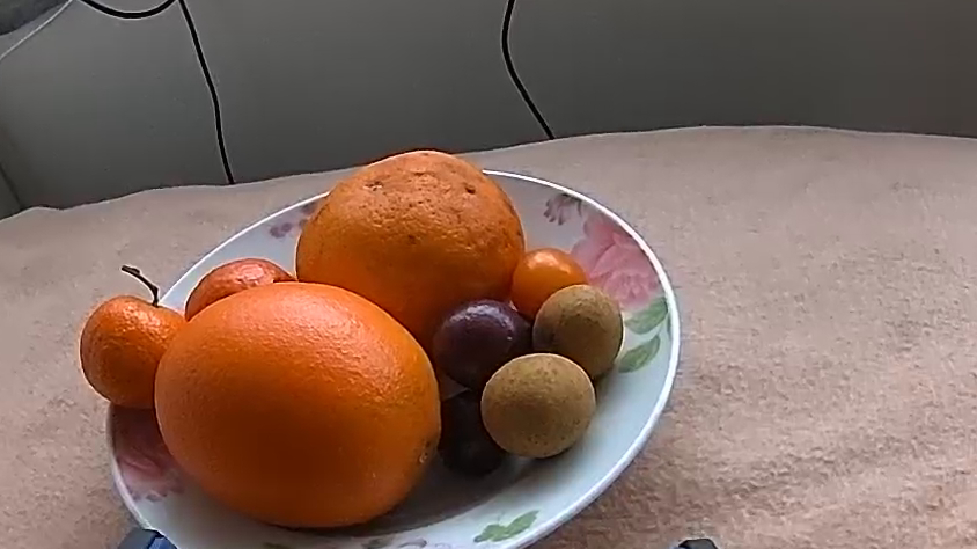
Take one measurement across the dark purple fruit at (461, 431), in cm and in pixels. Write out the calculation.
True size ~ 2.3 cm
Opposite edges: (447, 400), (482, 475)
Size in the image = sqrt((482 - 447)**2 + (475 - 400)**2) = 83 px
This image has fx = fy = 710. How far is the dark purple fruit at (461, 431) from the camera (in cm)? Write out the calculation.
Depth = focal length * true size / size in the image = 710 * 2.3 / 83 = 19.7 cm
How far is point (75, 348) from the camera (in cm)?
29.9
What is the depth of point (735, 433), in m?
0.192
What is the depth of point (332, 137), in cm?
49.5
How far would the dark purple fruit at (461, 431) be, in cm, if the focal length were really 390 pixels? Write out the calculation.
Depth = focal length * true size / size in the image = 390 * 2.3 / 83 = 10.8 cm
